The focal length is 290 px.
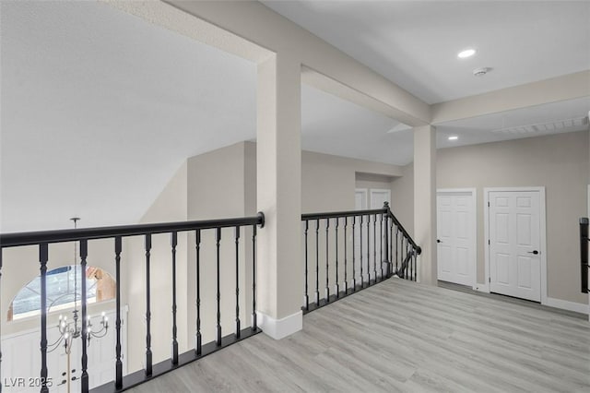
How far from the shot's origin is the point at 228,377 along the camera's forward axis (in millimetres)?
1694

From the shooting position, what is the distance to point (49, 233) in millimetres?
1338

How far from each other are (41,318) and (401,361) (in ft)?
6.72

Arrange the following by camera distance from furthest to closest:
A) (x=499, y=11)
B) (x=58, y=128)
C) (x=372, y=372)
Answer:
(x=58, y=128) → (x=499, y=11) → (x=372, y=372)

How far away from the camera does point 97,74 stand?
2.37 m

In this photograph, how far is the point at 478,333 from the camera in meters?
2.28

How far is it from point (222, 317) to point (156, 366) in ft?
9.01

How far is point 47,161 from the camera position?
127 inches

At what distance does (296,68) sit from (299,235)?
1.34 metres

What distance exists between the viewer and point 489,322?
2480 millimetres

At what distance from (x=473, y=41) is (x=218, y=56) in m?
2.26

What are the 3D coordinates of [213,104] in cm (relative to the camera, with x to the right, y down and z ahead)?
(-90, -101, 314)

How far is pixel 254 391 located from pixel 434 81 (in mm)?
3560

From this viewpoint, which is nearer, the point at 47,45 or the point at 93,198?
the point at 47,45

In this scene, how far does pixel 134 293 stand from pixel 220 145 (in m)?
4.13

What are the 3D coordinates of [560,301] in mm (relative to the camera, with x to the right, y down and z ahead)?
(4532, 1789, 4883)

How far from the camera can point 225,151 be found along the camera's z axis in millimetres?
4305

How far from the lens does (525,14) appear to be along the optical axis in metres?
2.19

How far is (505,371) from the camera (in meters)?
1.80

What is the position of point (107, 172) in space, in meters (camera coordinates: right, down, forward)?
(-2.52, -0.32, 3.83)

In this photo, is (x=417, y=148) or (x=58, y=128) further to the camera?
(x=417, y=148)

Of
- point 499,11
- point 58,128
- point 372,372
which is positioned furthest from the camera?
point 58,128

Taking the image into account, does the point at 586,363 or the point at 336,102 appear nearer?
the point at 586,363
